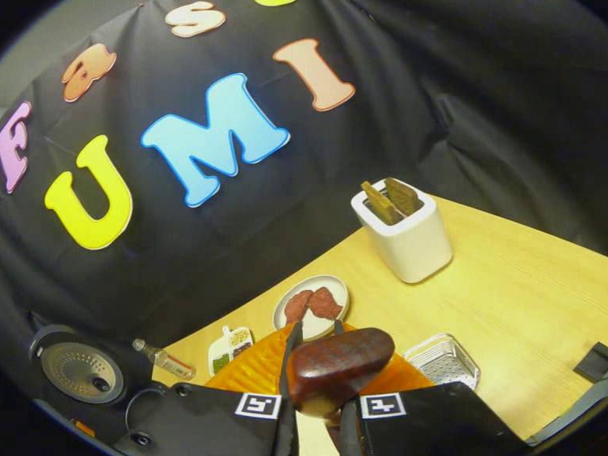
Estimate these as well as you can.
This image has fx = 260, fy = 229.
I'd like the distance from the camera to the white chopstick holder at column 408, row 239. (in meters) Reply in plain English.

It's about 0.405 m away.

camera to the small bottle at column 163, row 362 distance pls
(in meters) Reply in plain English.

Approximately 0.517 m.

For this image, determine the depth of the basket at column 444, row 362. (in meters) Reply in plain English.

About 0.280 m from the camera.

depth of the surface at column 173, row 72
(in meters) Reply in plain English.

0.556 m from the camera.

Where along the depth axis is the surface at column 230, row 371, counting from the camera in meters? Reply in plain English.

0.084 m from the camera.

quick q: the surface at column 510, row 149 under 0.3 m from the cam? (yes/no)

No

